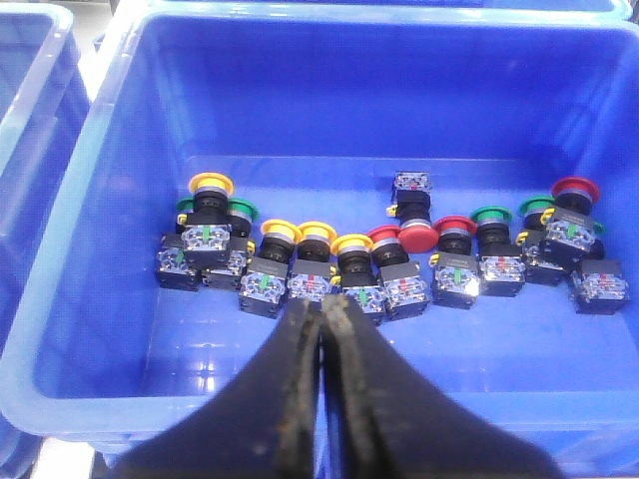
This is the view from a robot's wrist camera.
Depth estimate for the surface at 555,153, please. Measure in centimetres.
I'd say 51.8 centimetres.
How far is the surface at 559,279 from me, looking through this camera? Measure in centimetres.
I'd say 42.9 centimetres.
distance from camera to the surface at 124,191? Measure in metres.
Its depth is about 0.339 metres.
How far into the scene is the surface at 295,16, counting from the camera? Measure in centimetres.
It's 39.9 centimetres away.
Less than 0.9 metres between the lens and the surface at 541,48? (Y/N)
Y
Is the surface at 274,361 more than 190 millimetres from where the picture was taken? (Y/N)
N
